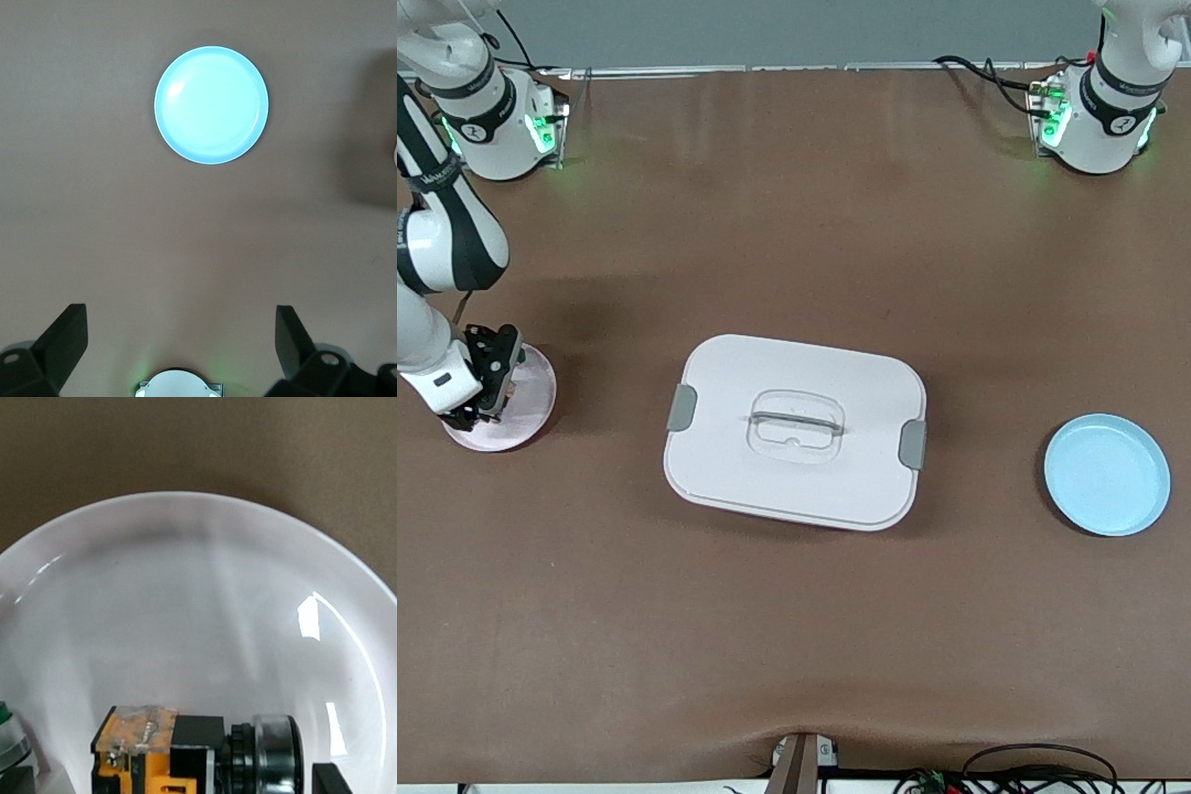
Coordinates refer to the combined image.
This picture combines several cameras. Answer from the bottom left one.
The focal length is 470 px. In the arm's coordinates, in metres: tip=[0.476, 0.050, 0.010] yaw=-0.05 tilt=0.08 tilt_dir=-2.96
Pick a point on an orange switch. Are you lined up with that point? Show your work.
Orange switch: at (165, 782)
Where the gripper would land: (173, 772)
Error right in the image ≈ 0.001 m
Error up in the image ≈ 0.007 m (measured in the arm's xy plane; from this camera angle, the point appears below the landing spot)
Image right, in the arm's axes = (cos(yaw), sin(yaw)) = (cos(-0.05), sin(-0.05)) = (0.999, -0.050)
Image up, in the arm's axes = (-sin(yaw), cos(yaw)) = (0.050, 0.999)
Move = error right × image right + error up × image up = 0.001 × (0.999, -0.050) + 0.007 × (0.050, 0.999) = (0.001, 0.007) m
Goal = tip + move = (0.476, 0.050) + (0.001, 0.007) = (0.477, 0.057) m
Distance to move = √(0.001² + 0.007²) = 0.007 m
Lined up (within 0.02 m)? 0.007 < 0.02, so yes
